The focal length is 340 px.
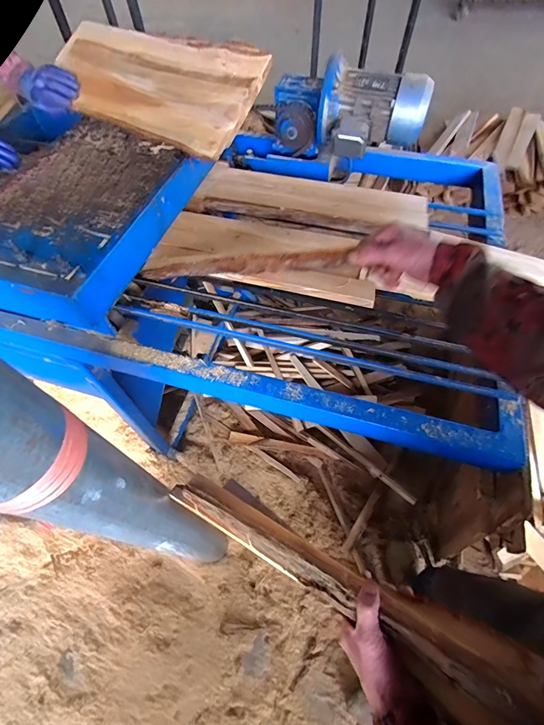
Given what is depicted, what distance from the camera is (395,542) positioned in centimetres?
121.1

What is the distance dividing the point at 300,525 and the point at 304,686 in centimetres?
43.7

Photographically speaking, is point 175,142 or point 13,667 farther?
point 13,667

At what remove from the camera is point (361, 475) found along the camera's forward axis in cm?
130.9

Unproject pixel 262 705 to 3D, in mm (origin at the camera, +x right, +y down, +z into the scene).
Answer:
(-29, 1002, 1006)

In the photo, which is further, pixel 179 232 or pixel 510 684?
pixel 179 232

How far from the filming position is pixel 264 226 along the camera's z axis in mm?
799

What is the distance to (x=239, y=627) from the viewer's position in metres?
1.096

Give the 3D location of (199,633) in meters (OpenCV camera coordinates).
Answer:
(-0.231, 0.861, 1.093)

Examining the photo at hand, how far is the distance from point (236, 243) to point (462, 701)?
774mm

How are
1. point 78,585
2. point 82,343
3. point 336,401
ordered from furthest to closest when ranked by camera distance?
point 78,585
point 82,343
point 336,401

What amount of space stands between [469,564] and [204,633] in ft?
3.064

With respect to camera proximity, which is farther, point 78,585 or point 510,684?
point 78,585

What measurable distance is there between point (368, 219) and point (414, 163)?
0.379 meters

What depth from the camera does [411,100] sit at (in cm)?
83.2

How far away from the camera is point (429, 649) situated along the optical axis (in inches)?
14.32

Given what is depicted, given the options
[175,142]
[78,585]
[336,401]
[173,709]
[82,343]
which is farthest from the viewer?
[78,585]

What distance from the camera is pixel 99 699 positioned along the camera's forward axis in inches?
40.09

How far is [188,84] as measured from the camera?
29.46 inches

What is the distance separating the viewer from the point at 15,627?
1113 millimetres

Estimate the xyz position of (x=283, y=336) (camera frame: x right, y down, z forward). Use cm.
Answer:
(5.3, -12.0, 155.9)

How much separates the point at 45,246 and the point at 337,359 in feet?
1.743

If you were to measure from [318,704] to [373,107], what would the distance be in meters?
1.649
